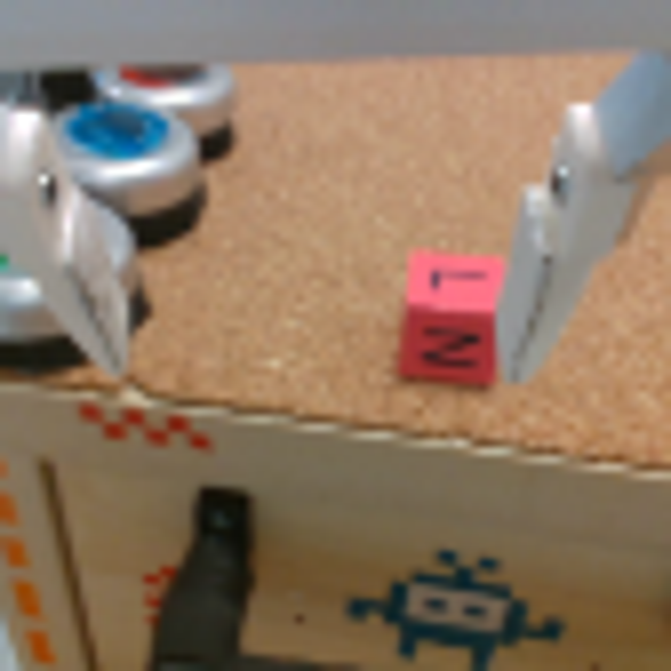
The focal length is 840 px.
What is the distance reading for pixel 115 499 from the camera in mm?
340

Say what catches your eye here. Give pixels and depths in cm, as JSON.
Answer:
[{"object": "red square button", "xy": [443, 323], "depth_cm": 29.3}]

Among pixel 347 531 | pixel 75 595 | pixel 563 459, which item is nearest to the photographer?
pixel 563 459

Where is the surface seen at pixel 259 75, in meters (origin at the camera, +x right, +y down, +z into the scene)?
(-0.052, -0.163, 0.526)

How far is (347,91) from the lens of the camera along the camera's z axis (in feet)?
1.69

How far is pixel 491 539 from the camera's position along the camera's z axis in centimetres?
32.3

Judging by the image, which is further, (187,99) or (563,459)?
(187,99)

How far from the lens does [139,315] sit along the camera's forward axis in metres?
0.33

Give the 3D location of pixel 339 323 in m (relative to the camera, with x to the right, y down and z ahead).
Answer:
(-0.002, -0.005, 0.335)

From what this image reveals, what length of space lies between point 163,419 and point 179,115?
17.2 centimetres

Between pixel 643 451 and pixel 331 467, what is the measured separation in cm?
10.9

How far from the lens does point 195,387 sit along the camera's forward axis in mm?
300

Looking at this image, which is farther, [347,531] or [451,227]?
[451,227]

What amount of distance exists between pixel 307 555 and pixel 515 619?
9.1cm

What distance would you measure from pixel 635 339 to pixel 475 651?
0.499ft

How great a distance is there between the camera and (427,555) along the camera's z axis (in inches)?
13.18

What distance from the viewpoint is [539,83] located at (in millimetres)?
541

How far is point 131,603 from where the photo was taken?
386mm
